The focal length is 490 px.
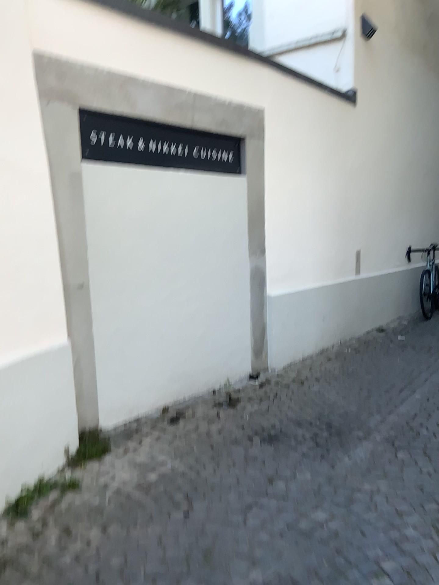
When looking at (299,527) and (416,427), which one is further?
(416,427)

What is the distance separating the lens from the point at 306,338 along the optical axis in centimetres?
455

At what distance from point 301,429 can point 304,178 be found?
242cm

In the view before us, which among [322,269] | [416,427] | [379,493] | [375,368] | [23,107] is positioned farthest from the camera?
[322,269]

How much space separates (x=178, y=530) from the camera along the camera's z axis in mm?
1950

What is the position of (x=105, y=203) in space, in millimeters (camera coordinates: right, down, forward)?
(-666, -486, 2871)

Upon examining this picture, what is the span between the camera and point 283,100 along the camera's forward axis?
4133mm

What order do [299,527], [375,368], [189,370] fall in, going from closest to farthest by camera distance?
[299,527]
[189,370]
[375,368]

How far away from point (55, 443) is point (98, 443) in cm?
27

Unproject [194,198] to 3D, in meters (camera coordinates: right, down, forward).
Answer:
(-0.17, -0.61, 3.41)

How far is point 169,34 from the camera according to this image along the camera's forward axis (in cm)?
314

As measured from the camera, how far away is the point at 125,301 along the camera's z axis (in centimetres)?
302

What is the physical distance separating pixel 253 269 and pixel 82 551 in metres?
2.51

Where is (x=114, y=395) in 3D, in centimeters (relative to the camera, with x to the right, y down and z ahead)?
(-64, 67, 299)

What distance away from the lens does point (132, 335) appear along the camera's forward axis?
308 cm

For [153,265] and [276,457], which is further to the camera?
[153,265]

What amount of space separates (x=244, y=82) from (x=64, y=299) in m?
2.23

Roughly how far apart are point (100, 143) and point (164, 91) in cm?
63

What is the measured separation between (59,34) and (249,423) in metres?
2.42

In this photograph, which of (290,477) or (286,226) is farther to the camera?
(286,226)

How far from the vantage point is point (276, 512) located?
2.08 metres

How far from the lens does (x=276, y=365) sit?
13.7ft

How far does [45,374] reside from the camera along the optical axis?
2395 millimetres
